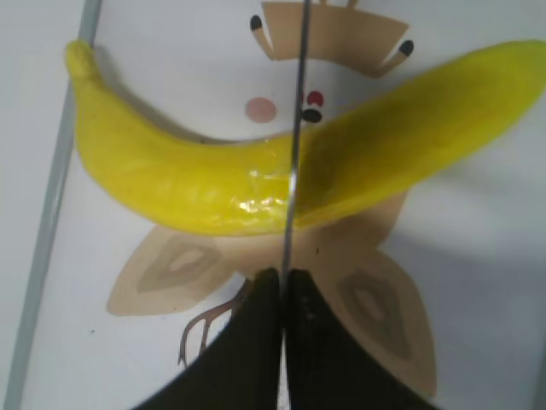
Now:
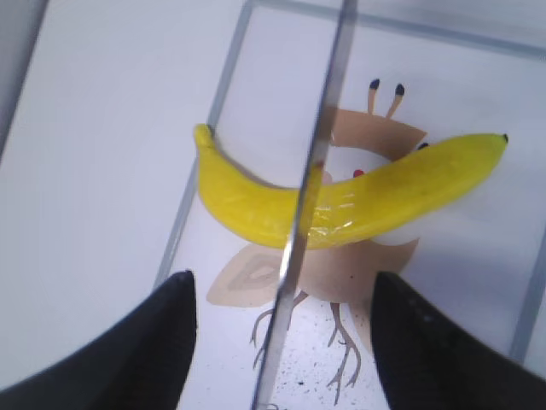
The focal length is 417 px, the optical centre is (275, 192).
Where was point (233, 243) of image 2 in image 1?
[138, 222]
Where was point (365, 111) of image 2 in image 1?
[315, 1]
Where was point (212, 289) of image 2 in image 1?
[113, 293]
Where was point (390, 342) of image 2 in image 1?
on the gripper
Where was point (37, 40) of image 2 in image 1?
out of view
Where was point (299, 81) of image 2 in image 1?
out of view
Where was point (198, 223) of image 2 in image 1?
[80, 198]
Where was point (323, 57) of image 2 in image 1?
out of view
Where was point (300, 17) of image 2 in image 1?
out of view
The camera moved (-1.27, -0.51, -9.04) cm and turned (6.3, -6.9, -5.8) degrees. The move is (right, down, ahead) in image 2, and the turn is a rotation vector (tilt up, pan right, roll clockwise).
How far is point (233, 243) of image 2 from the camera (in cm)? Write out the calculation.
Match in image 1: (138, 222)
Lens distortion: small
Corrected for the turn = (138, 222) rotated by (-6.3, 6.9, 5.8) degrees = (186, 256)
Parallax in x = 186 − 233 = -47 px
Pixels from centre = 186 − 275 = -89 px
Depth = (focal length × move right − pixels from centre × move ahead) / parallax = (417 × (-1.27) − (-89) × (-9.04)) / (-47) = (-529.59 − 804.56) / (-47) = -1334.15 / (-47) = 28.4 cm
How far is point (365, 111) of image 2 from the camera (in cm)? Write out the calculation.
Match in image 1: (315, 1)
Lens distortion: small
Corrected for the turn = (315, 1) rotated by (-6.3, 6.9, 5.8) degrees = (380, 58)
Parallax in y = 58 − 111 = -53 px
Pixels from centre = 58 − 192 = -134 px
Depth = (focal length × move down − pixels from centre × move ahead) / parallax = (417 × (-0.51) − (-134) × (-9.04)) / (-53) = (-212.67 − 1211.36) / (-53) = -1424.03 / (-53) = 26.9 cm
